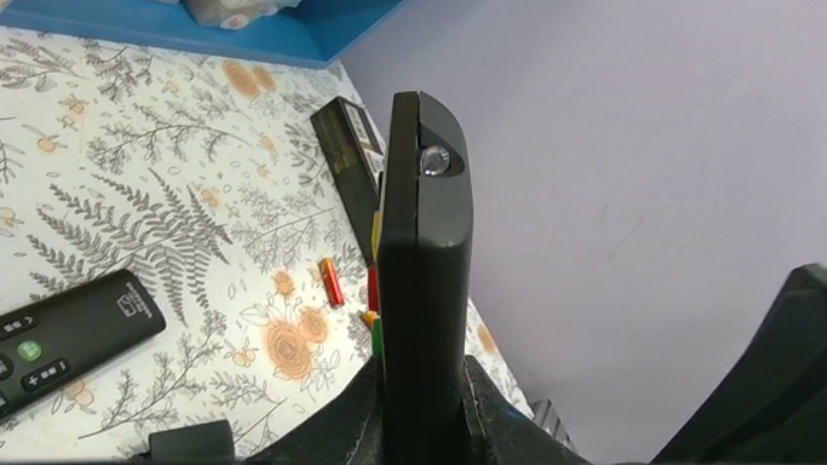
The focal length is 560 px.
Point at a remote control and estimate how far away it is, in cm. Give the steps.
Location: (46, 343)
Edges: (37, 303), (78, 376)
Size in the image = √((78 − 37)² + (376 − 303)²) = 84 px
Real size ≈ 3.7 cm
Distance = focal length × real size ÷ size in the image = 560 × 3.7 ÷ 84 = 24.7 cm
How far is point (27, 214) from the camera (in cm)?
27.6
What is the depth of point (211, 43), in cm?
46.4
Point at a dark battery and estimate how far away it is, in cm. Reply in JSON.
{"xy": [350, 143], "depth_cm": 55.7}
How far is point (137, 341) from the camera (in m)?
0.286
